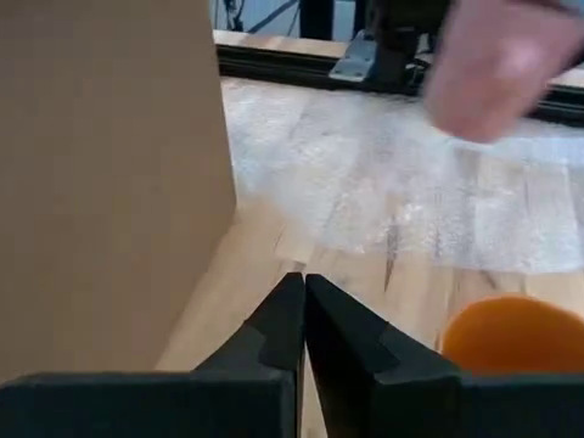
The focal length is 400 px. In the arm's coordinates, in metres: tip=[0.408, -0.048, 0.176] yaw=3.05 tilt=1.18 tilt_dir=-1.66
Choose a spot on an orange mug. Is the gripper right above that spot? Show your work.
Orange mug: at (512, 335)
Going straight down, the gripper lands: below the image
Offset right in the image ≈ 0.121 m
Offset up in the image ≈ 0.049 m
Image right, in the arm's axes = (cos(yaw), sin(yaw)) = (cos(3.05), sin(3.05)) = (-0.996, 0.091)
Image up, in the arm's axes = (-sin(yaw), cos(yaw)) = (-0.091, -0.996)
Move = offset right · image right + offset up · image up = 0.121 · (-0.996, 0.091) + 0.049 · (-0.091, -0.996) = (-0.125, -0.038) m
New position = tip + move = (0.408, -0.048) + (-0.125, -0.038) = (0.283, -0.086) m
Length of the move = √((-0.125)² + (-0.038)²) = 0.131 m
Lined up (within 0.02 m)? 0.131 ≥ 0.02, so no
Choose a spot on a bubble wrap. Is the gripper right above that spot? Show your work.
Bubble wrap: at (533, 205)
Going straight down, the gripper lands: below the image
Offset right in the image ≈ 0.251 m
Offset up in the image ≈ 0.237 m
Image right, in the arm's axes = (cos(yaw), sin(yaw)) = (cos(3.05), sin(3.05)) = (-0.996, 0.091)
Image up, in the arm's axes = (-sin(yaw), cos(yaw)) = (-0.091, -0.996)
Move = offset right · image right + offset up · image up = 0.251 · (-0.996, 0.091) + 0.237 · (-0.091, -0.996) = (-0.272, -0.213) m
New position = tip + move = (0.408, -0.048) + (-0.272, -0.213) = (0.136, -0.261) m
Length of the move = √((-0.272)² + (-0.213)²) = 0.345 m
Lined up (within 0.02 m)? 0.345 ≥ 0.02, so no
